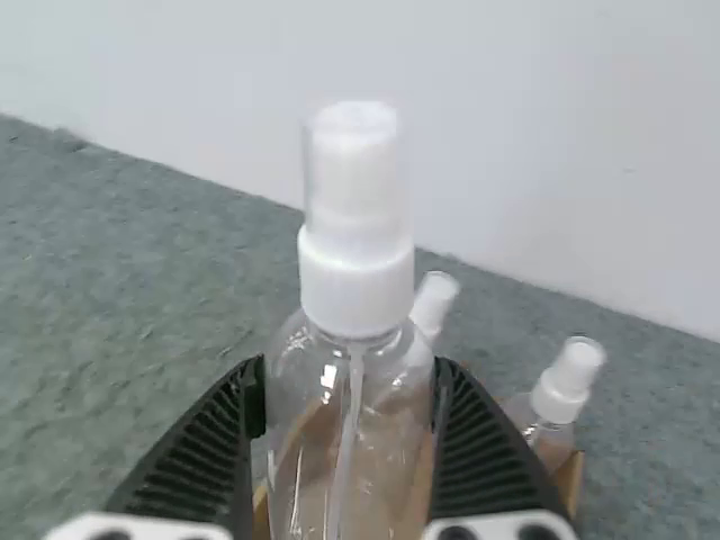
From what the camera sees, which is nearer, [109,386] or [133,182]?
[109,386]

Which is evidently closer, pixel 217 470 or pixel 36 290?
pixel 217 470

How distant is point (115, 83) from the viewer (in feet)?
1.853

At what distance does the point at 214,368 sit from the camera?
403 millimetres

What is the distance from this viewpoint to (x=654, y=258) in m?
0.509

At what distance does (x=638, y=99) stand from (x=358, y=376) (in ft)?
1.374

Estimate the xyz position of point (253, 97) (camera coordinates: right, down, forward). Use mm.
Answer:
(-119, -178, 522)

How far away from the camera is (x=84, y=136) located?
625mm

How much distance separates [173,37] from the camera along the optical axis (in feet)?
1.671

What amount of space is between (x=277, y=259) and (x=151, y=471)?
16.61 inches

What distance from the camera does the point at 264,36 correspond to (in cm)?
48.3

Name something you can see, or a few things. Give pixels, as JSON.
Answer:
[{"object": "clear bottle", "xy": [351, 450]}]

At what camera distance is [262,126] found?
0.537 meters

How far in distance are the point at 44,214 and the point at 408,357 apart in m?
0.502

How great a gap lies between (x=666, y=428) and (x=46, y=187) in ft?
2.063

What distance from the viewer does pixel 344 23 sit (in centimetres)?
45.4

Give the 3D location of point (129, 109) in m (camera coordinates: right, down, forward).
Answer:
(-0.271, -0.182, 0.577)

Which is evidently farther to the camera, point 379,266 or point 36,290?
point 36,290
